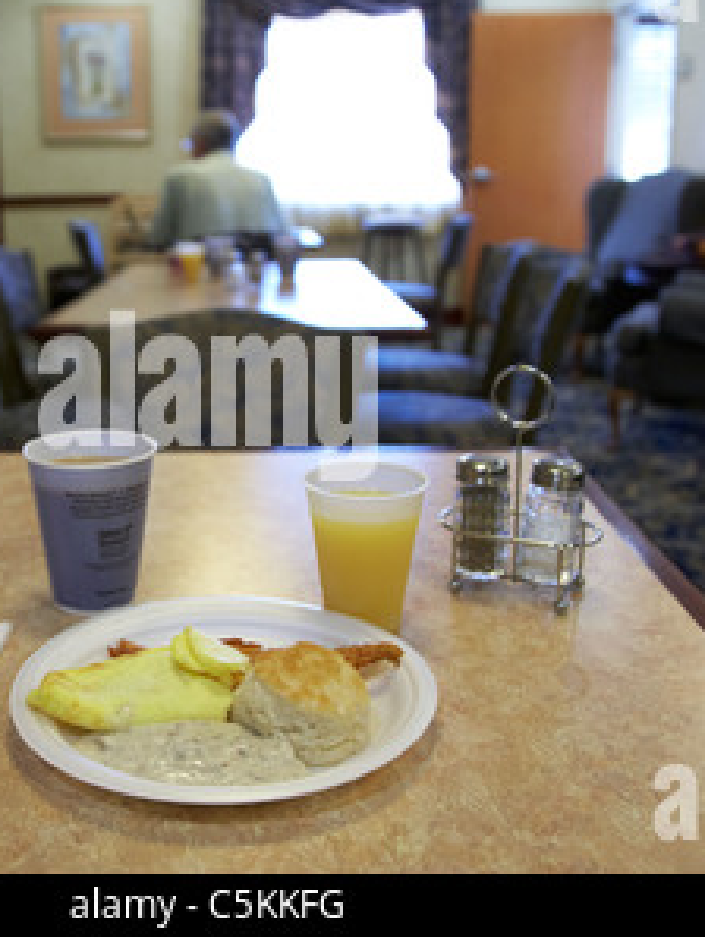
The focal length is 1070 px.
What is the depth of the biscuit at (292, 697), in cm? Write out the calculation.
Endpoints: (231, 704), (371, 704)
Physical size ~ 8.5 cm
Size in pixels = 371 - 231 = 140 px
Depth = focal length * physical size / size in pixels = 1070 * 8.5 / 140 = 65.0 cm
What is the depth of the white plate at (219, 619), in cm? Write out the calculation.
Endpoints: (8, 699), (439, 699)
Physical size ~ 29.3 cm
Size in pixels = 439 - 8 = 431 px
Depth = focal length * physical size / size in pixels = 1070 * 29.3 / 431 = 72.7 cm
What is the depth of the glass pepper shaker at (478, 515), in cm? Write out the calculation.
Endpoints: (483, 454), (480, 576)
Physical size ~ 10.7 cm
Size in pixels = sqrt((483 - 480)**2 + (576 - 454)**2) = 122 px
Depth = focal length * physical size / size in pixels = 1070 * 10.7 / 122 = 93.8 cm
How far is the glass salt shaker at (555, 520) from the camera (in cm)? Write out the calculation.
Endpoints: (555, 454), (555, 584)
Physical size ~ 11.2 cm
Size in pixels = 584 - 454 = 130 px
Depth = focal length * physical size / size in pixels = 1070 * 11.2 / 130 = 92.2 cm
